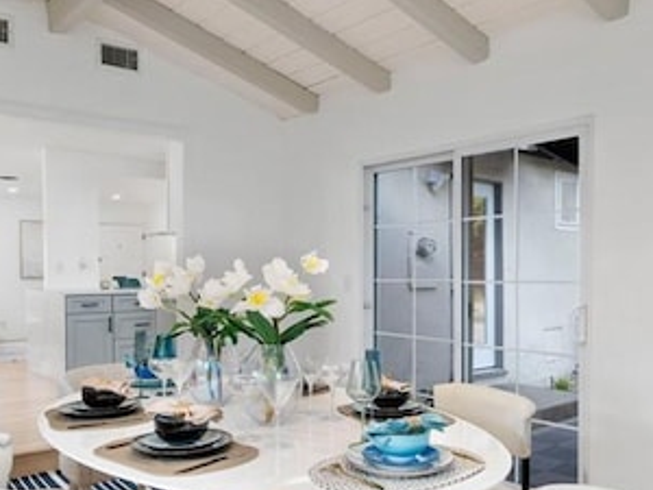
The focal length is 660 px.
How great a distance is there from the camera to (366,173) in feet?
14.8

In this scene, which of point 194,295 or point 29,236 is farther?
point 29,236

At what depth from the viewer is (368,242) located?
4506 mm

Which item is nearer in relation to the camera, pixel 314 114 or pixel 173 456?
pixel 173 456

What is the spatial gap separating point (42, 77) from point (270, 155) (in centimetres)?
168

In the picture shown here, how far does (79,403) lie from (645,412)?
92.5 inches

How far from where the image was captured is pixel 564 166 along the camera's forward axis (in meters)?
3.28

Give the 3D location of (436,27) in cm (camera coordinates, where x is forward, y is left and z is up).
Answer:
(337, -58, 112)

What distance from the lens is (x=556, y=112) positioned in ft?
10.6

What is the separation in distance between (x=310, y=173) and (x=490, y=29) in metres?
1.88

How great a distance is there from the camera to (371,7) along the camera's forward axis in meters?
3.62

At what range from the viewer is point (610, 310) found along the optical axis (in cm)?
298

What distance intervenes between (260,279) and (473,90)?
7.53 feet

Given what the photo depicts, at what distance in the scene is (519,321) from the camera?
3.49m

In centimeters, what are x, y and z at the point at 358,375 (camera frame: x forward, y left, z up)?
(208, -11, -42)

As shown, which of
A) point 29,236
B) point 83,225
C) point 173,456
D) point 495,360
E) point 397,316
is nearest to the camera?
point 173,456

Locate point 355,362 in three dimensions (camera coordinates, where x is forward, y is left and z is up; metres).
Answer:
(2.09, -0.10, -0.38)

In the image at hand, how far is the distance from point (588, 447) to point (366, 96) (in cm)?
261

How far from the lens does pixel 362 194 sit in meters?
4.50

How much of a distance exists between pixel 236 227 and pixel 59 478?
6.63 ft

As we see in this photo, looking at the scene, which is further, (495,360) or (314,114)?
(314,114)

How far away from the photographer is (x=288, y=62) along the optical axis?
14.8 ft

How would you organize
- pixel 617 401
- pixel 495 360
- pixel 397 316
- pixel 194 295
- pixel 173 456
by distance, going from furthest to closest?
pixel 397 316 → pixel 495 360 → pixel 617 401 → pixel 194 295 → pixel 173 456
